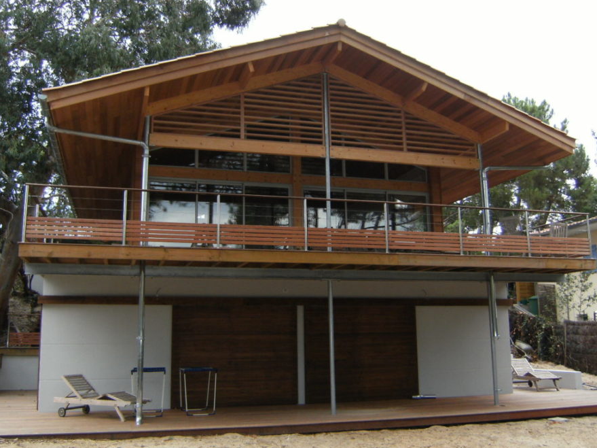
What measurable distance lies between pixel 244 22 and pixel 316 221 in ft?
46.7

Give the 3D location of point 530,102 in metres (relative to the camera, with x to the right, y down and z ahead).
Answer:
(10.82, -5.67, 29.82)

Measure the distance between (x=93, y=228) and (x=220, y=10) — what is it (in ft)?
53.6

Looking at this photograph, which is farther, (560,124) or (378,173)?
(560,124)

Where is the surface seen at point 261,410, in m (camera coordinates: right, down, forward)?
(-0.65, 3.34, 11.47)

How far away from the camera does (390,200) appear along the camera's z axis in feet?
45.4

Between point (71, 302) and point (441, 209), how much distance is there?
8.12 metres

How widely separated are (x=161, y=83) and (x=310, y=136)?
11.9 feet

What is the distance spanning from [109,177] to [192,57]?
5.50 m

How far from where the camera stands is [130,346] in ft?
38.3

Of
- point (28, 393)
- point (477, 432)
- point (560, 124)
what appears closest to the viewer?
point (477, 432)

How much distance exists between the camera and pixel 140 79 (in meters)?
10.9

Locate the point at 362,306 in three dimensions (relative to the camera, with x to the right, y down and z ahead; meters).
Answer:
(1.30, 1.68, 13.08)

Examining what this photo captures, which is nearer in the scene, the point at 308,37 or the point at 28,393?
the point at 308,37

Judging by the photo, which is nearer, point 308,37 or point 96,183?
point 308,37

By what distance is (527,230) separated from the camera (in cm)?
1205

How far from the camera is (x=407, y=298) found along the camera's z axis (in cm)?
1328

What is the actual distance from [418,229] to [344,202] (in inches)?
72.3

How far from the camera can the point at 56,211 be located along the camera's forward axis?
25442mm

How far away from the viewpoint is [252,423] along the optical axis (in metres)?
9.95

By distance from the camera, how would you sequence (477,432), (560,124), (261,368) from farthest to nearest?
(560,124)
(261,368)
(477,432)

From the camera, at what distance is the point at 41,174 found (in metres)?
21.0

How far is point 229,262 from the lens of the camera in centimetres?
1032
